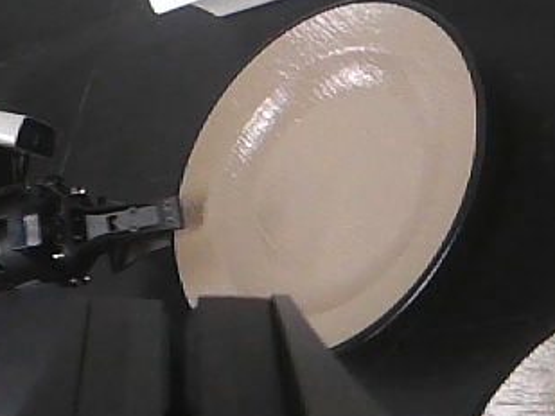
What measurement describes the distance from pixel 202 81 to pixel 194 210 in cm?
19.4

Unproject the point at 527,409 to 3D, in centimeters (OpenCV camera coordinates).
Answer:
(9.8, 8.0, 38.0)

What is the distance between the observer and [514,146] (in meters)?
0.489

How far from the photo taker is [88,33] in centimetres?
87.4

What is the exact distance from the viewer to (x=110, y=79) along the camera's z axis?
80.8 centimetres

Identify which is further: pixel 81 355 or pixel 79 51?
pixel 79 51

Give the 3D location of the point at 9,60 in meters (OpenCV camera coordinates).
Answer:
(-0.304, -0.168, 0.980)

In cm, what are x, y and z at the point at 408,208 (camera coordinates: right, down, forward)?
(6.4, 0.0, 44.8)

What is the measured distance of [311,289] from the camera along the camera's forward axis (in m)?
0.477

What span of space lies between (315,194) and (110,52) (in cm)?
39.3

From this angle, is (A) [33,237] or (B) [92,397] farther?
(A) [33,237]

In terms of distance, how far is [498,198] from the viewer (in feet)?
1.587

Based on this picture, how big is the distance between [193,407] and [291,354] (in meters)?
0.013

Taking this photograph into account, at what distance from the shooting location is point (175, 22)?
770mm

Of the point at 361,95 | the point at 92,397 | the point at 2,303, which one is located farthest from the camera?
the point at 2,303

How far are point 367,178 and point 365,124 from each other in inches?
1.34

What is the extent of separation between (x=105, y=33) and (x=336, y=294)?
1.597ft

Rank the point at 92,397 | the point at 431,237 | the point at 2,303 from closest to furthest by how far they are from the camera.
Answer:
the point at 92,397 < the point at 431,237 < the point at 2,303

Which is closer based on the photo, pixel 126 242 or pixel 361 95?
pixel 361 95

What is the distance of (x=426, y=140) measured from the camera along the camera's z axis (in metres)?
0.461

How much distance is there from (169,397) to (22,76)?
0.904 meters

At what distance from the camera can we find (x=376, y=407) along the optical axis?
91 millimetres

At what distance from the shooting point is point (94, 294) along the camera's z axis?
2.251 feet
